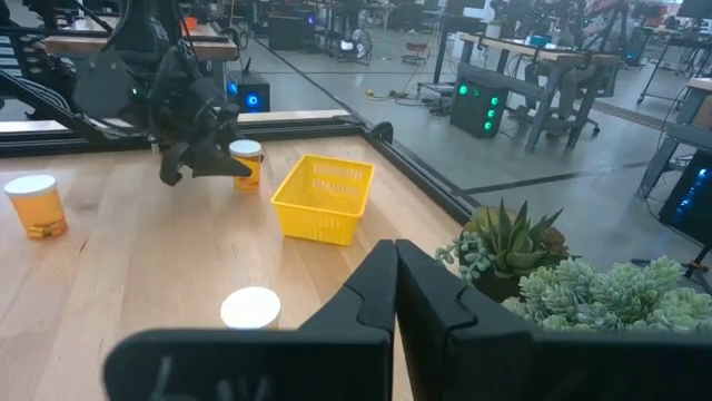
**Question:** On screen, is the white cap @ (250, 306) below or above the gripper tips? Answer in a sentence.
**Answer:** The white cap @ (250, 306) appears below the gripper tips in the image.

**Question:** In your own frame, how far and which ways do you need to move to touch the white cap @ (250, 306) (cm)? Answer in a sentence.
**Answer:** Travel 9.1 centimetres left, 12.0 centimetres down and 13.3 centimetres forward.

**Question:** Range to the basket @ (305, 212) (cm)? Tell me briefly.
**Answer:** Roughly 43.6 centimetres from the viewpoint.

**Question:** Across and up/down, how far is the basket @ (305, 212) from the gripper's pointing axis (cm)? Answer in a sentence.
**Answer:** In the gripper frame, pointing the fingers straight at the basket @ (305, 212) calls for a shift of 7.1 centimetres left and 11.3 centimetres down.

